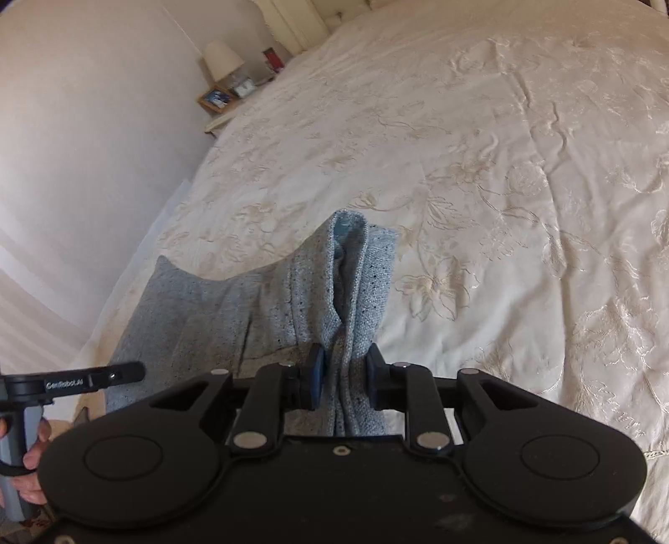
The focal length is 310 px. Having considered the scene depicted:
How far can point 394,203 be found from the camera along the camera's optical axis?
374mm

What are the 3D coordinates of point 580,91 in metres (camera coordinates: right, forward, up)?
(0.400, 0.340, 0.313)

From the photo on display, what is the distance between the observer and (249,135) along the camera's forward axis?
30.27 inches

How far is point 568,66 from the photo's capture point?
0.39m

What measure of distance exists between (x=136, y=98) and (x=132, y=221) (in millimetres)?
697

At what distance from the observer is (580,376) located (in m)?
0.19

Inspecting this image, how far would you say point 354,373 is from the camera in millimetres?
134

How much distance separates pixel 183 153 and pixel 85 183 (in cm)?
63.4

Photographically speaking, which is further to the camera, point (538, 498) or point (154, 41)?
point (154, 41)

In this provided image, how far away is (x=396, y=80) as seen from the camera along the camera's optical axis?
1.972 ft

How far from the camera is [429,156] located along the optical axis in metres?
0.40

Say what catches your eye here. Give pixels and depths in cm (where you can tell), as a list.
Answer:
- lamp (221, 58): 142.0 cm
- embroidered bedspread (501, 209): 30.0 cm
- pants (200, 317)

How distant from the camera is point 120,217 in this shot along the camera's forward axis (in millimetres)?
1211

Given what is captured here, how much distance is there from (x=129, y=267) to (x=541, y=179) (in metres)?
1.57

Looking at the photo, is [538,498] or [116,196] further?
[116,196]

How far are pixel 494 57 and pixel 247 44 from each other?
1.68 m

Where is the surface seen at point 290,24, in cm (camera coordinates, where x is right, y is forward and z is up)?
(-30.2, 129.9, 140.4)

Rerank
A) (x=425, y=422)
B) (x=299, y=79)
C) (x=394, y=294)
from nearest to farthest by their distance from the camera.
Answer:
(x=425, y=422) < (x=394, y=294) < (x=299, y=79)
